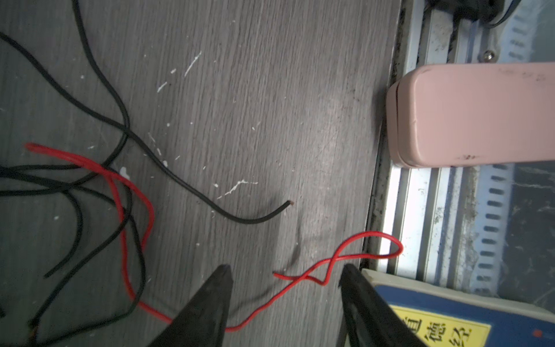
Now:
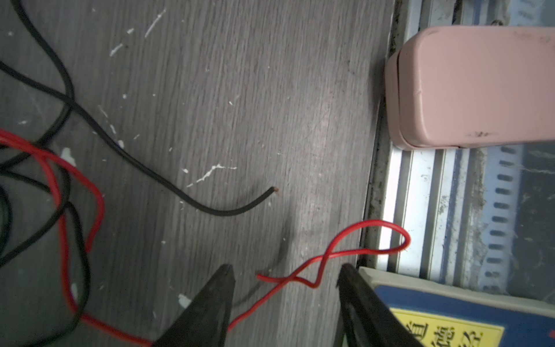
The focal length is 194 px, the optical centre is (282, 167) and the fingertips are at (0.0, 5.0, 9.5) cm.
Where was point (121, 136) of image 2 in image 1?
[165, 157]
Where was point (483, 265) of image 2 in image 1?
[474, 269]
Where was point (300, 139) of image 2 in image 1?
[311, 158]
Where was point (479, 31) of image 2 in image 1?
[468, 68]
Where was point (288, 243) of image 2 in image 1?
[300, 247]
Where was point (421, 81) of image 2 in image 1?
[415, 112]
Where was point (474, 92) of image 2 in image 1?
[463, 121]
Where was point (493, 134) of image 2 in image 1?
[480, 156]
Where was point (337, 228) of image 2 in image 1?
[343, 235]
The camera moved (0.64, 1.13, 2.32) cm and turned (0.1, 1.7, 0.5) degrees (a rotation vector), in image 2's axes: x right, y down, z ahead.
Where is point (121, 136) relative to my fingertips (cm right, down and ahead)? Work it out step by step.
Same point in image 1: (165, 157)
Lens distortion: small
Without the rotation = (165, 157) rotated by (-0.1, -1.7, -0.5) degrees = (157, 158)
Shift in x = 157 - 121 = 36 px
Pixels from centre = 157 - 282 = -125 px
Depth = (focal length * move right - pixels from centre * move ahead) / shift = (194 * 0.64 - (-125) * 2.32) / 36 = (124.16 - (-290)) / 36 = 414.16 / 36 = 11.5 cm
Right of the camera = (x - centre x) * depth / focal length = (121 - 282) * 11.5 / 194 = -9.5 cm
Down from the camera = (y - centre y) * depth / focal length = (136 - 167) * 11.5 / 194 = -1.8 cm
Offset = (right, down, depth) - fingertips = (-9.5, -1.8, 11.5) - (0.0, 5.0, 9.5) = (-9.5, -6.8, 2.0) cm
Would the fingertips close on that exact spot? no
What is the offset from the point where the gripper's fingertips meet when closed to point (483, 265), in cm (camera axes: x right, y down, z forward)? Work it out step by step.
Same point in image 1: (474, 269)
Lens distortion: small
Without the rotation = (474, 269) rotated by (-0.1, -1.7, -0.5) degrees = (464, 265)
Shift in x = 464 - 483 = -19 px
Pixels from centre = 464 - 282 = 182 px
Depth = (focal length * move right - pixels from centre * move ahead) / shift = (194 * 0.64 - 182 * 2.32) / (-19) = (124.16 - 422.24) / (-19) = -298.08 / (-19) = 15.7 cm
Right of the camera ≈ 16.3 cm
Down from the camera ≈ 7.5 cm
Offset = (right, down, depth) - fingertips = (16.3, 7.5, 15.7) - (0.0, 5.0, 9.5) = (16.3, 2.5, 6.2) cm
Would the fingertips close on that exact spot? no
